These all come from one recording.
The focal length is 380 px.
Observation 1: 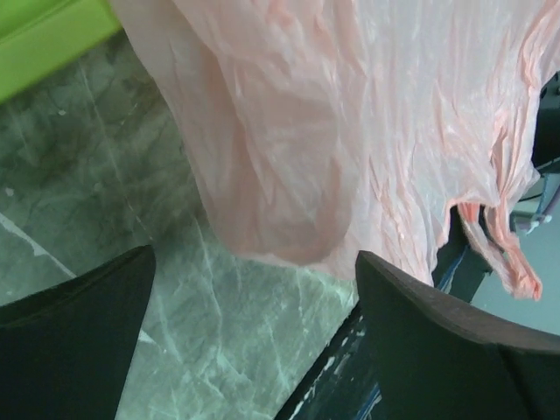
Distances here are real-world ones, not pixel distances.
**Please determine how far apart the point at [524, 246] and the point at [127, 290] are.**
~17.5 in

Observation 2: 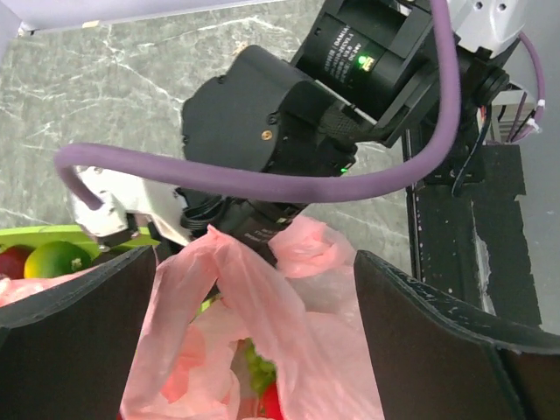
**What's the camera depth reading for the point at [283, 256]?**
~13.5 in

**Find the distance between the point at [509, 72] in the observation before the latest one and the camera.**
~9.2 in

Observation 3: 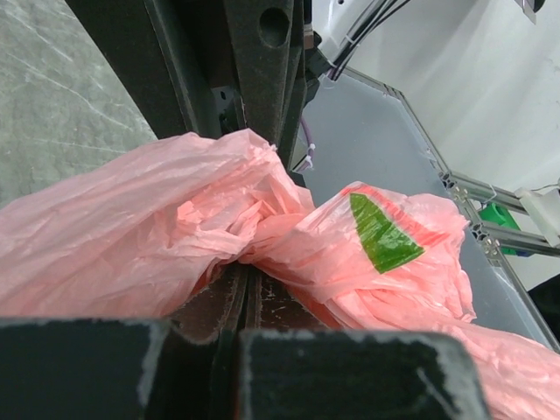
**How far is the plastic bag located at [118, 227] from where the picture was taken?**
~3.6 in

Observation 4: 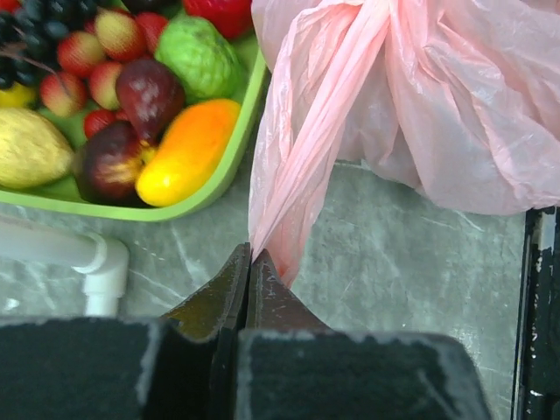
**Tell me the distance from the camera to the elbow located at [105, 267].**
~11.9 in

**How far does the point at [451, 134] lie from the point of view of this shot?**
~6.7 in

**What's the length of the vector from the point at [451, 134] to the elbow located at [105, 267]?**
~10.5 in

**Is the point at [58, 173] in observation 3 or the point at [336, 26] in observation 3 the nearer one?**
the point at [58, 173] in observation 3

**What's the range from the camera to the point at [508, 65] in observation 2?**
~19.9 in

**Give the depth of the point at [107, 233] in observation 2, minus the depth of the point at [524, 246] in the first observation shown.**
-8.6 in

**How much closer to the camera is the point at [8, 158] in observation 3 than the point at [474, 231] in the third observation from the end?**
5.9 in

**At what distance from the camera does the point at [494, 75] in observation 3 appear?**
~49.5 in

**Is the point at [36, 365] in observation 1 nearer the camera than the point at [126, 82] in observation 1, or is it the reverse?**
the point at [36, 365] in observation 1

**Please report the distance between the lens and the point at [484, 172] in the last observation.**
~7.1 in

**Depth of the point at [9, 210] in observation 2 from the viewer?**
~22.7 in

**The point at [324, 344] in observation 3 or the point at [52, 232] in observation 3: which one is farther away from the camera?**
the point at [52, 232] in observation 3

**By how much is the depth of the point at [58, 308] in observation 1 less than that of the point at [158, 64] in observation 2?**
21.1 in

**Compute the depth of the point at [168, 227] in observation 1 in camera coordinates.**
~7.0 in

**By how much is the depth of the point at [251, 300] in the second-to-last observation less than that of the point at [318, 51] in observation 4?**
2.2 in

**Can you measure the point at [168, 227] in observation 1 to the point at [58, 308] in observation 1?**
~3.8 in

